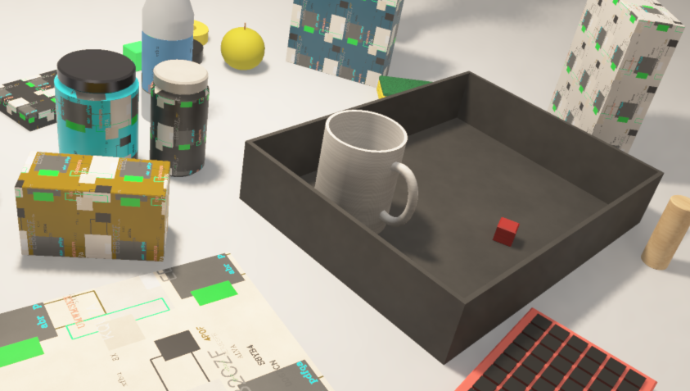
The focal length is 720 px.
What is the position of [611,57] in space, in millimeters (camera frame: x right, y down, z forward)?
(339, -175, 918)

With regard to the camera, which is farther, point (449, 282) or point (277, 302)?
point (449, 282)

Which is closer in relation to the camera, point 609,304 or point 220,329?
point 220,329

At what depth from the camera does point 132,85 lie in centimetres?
75.3

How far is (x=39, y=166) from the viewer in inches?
26.05

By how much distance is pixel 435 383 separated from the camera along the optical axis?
2.070 feet

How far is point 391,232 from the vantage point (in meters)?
0.798

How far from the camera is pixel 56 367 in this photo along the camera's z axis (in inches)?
22.71

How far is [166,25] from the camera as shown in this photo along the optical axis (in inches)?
32.83

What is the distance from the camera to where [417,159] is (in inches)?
36.95

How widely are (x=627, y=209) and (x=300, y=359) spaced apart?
43.4 centimetres

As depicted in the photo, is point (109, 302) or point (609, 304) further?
point (609, 304)

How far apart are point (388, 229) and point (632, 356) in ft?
0.910

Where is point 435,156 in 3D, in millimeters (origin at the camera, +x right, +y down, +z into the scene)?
(119, -52, 954)

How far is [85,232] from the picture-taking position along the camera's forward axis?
0.669m

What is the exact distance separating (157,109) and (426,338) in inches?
14.61

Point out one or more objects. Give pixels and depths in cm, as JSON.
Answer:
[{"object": "jar", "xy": [97, 104], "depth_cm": 72.7}, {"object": "box", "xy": [92, 206], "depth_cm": 65.4}, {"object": "cylinder", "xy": [668, 233], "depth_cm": 80.2}, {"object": "mug", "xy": [364, 170], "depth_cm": 72.8}]

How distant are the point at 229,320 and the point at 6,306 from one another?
0.622ft
